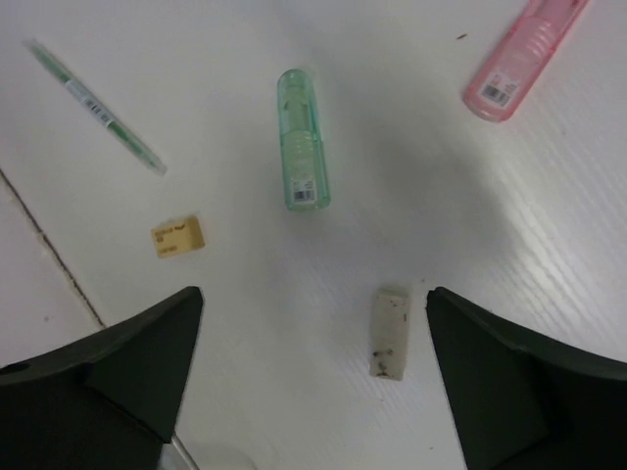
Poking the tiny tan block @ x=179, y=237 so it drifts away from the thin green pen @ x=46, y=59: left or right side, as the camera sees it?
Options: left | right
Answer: left
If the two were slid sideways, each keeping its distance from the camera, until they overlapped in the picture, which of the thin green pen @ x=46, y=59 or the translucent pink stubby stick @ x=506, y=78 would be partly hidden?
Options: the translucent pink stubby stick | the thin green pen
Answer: the thin green pen
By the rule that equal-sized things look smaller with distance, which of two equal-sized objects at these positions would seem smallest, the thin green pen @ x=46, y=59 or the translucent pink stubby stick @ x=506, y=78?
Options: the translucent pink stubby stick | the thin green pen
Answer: the thin green pen
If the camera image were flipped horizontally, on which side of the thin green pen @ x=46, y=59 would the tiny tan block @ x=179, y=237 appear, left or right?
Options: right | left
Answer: left
